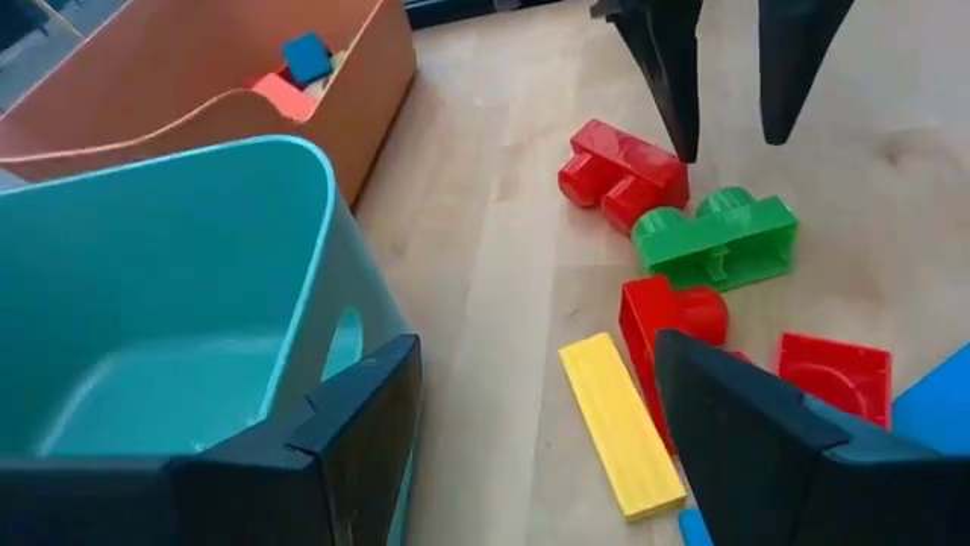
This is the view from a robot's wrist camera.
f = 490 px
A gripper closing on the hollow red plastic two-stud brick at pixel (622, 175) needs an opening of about 2.3 inches.
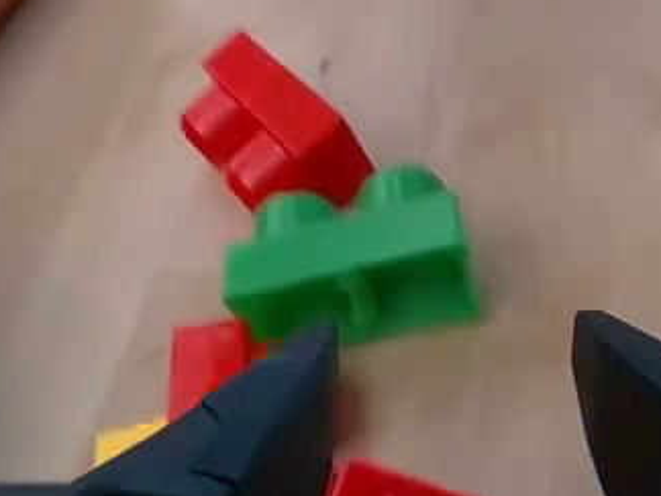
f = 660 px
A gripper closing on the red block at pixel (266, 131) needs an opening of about 1.5 inches.
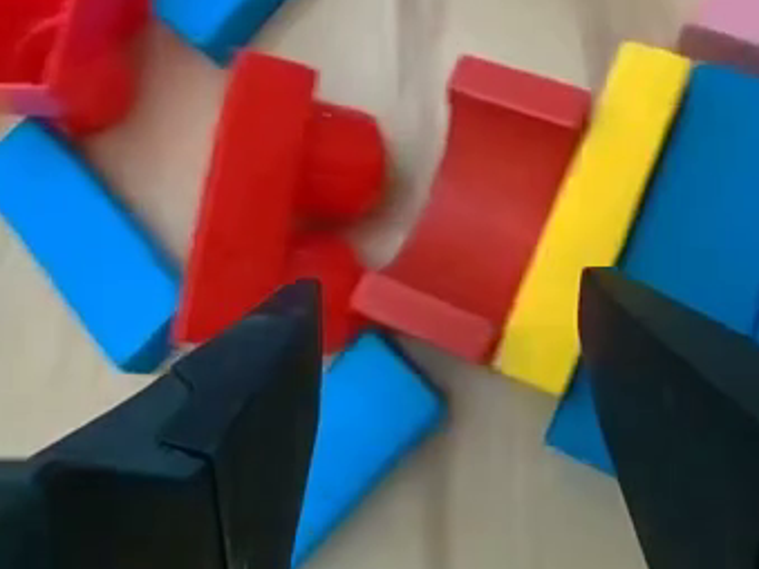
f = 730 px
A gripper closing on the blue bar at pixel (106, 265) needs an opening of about 1.0 inches.
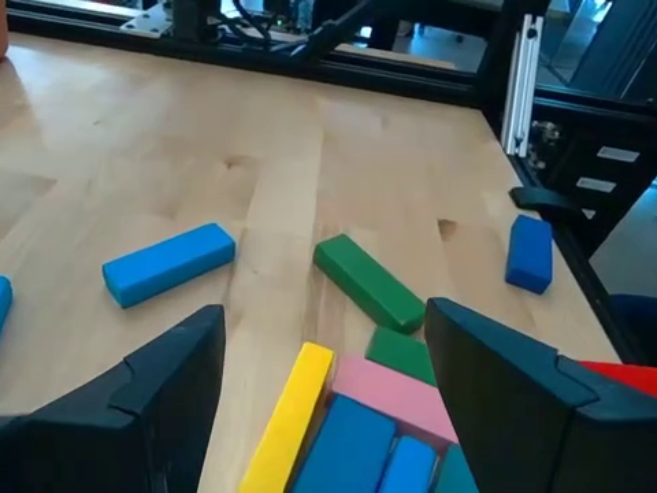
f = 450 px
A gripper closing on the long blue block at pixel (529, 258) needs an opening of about 1.1 inches.
